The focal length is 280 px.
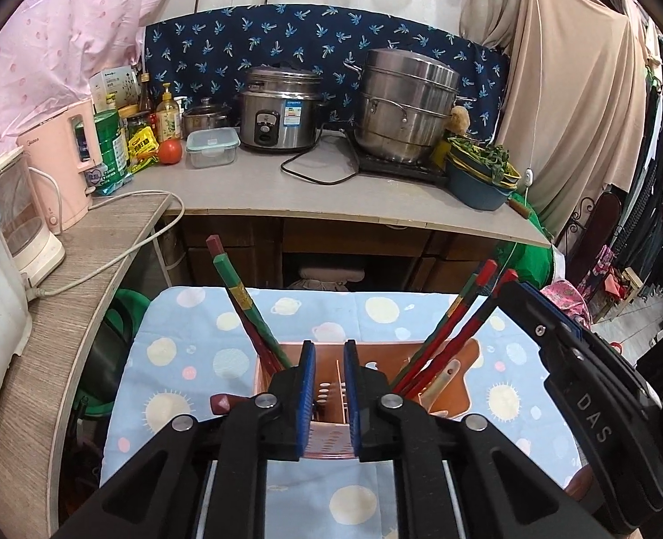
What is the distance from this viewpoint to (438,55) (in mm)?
763

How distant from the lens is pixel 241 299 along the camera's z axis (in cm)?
15.6

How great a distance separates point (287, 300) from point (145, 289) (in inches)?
18.01

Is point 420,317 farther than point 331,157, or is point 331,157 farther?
point 331,157

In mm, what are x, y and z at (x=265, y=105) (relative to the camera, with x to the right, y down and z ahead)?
(-180, -452, 644)

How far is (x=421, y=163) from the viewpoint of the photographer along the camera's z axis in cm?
75.0

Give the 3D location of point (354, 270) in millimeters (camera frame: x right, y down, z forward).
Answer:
(99, 4, 1161)

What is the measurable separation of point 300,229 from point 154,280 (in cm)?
40.1

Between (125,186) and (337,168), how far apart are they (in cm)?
59.3

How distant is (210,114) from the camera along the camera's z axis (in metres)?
0.752

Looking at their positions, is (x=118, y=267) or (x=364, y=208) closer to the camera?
(x=118, y=267)

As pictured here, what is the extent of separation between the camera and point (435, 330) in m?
0.201

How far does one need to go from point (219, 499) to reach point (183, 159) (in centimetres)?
85.4

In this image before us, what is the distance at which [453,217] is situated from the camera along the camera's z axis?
2.106 feet

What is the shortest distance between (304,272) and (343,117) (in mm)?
652

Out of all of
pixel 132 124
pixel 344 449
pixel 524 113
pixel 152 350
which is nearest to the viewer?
pixel 344 449

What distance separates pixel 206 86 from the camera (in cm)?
81.4

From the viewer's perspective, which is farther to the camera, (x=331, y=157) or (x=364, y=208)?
(x=331, y=157)

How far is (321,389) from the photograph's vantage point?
0.803 feet

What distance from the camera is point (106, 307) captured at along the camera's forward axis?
11.25 inches

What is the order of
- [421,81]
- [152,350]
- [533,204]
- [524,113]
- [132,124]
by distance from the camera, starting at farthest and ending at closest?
[533,204] → [524,113] → [132,124] → [421,81] → [152,350]

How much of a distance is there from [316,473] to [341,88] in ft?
3.655

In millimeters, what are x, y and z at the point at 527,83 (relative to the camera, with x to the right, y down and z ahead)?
(763, -730, 674)
